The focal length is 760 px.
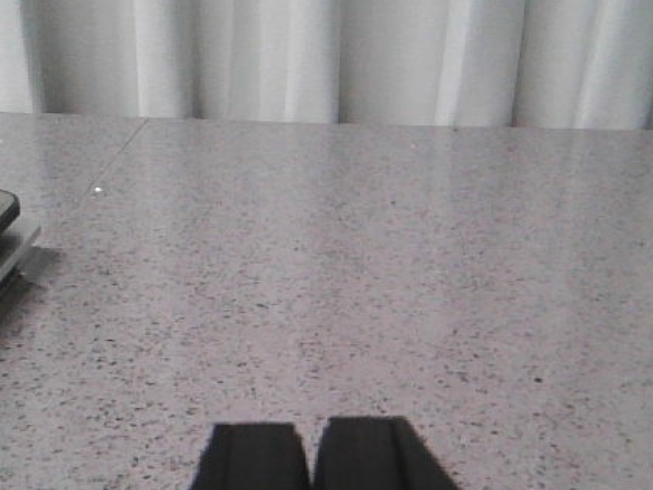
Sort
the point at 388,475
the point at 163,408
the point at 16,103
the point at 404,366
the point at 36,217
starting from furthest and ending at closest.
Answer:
the point at 16,103 → the point at 36,217 → the point at 404,366 → the point at 163,408 → the point at 388,475

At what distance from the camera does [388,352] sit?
32.6cm

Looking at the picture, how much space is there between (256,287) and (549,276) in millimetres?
153

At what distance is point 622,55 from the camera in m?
0.69

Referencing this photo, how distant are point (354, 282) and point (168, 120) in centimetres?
34.6

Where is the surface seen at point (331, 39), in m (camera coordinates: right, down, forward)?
(0.004, -0.179, 0.675)

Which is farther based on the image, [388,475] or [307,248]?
[307,248]

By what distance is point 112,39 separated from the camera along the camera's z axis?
69.2cm

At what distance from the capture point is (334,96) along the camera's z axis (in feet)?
2.29

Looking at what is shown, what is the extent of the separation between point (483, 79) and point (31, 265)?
1.489 feet

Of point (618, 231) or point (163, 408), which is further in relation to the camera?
point (618, 231)

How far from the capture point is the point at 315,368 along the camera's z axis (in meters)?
0.31

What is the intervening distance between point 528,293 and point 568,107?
37.9cm

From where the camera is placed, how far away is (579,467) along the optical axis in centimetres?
26.4

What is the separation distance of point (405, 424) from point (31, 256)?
0.34m

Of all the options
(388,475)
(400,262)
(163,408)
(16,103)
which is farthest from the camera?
(16,103)

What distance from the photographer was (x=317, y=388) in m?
0.30

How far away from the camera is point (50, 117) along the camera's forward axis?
66.0 cm

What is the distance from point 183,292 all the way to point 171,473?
0.13 metres

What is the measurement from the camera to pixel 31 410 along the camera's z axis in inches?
10.83

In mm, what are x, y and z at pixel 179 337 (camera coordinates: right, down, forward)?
(-64, 40, 329)

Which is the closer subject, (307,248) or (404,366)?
(404,366)

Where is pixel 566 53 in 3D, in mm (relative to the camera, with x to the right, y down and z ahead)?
(212, -169, 697)
